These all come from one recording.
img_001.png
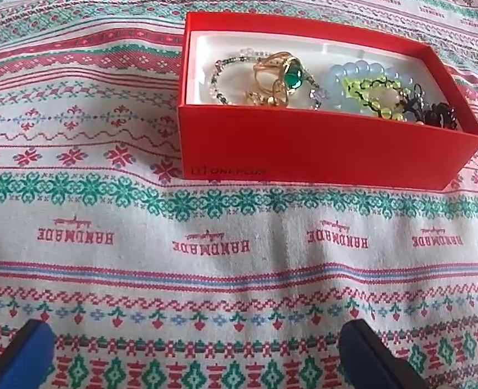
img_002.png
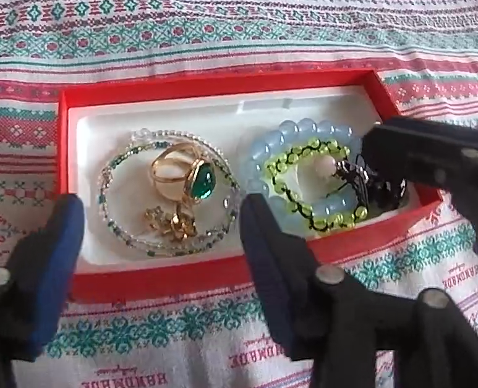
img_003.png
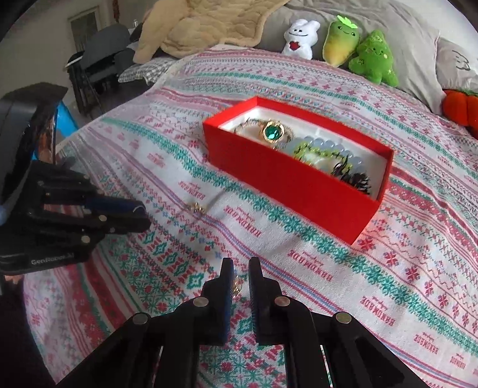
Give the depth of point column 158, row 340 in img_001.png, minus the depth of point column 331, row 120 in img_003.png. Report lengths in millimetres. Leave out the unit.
-46
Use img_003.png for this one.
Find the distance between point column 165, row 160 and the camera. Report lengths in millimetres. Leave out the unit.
224
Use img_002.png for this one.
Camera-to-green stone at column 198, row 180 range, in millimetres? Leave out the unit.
159
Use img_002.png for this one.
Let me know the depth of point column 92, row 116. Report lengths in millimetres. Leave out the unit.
168
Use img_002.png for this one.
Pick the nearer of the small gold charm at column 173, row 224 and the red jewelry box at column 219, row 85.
small gold charm
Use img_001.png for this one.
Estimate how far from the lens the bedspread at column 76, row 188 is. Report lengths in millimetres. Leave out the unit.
160
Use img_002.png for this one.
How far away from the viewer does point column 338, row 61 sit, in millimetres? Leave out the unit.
269
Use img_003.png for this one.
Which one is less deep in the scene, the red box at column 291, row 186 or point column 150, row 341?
point column 150, row 341
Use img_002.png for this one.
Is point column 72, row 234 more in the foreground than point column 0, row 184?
Yep
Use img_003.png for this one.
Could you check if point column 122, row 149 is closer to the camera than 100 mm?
Nope
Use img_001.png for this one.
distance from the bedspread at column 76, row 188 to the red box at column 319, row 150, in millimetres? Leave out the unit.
126
